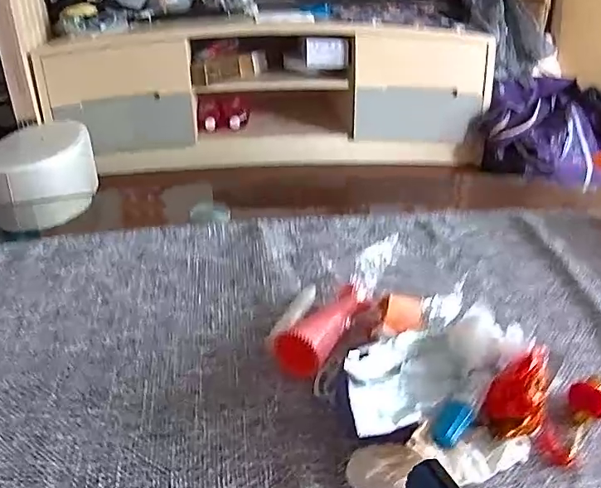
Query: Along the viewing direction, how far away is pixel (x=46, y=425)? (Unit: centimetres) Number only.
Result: 29.4
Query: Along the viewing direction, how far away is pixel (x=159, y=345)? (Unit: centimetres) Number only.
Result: 36.7
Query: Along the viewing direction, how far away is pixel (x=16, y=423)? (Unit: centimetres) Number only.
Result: 29.2
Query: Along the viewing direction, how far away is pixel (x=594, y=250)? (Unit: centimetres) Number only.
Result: 52.1
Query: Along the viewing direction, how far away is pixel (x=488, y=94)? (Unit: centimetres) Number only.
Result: 163.1
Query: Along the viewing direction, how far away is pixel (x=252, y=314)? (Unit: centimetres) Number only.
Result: 40.2
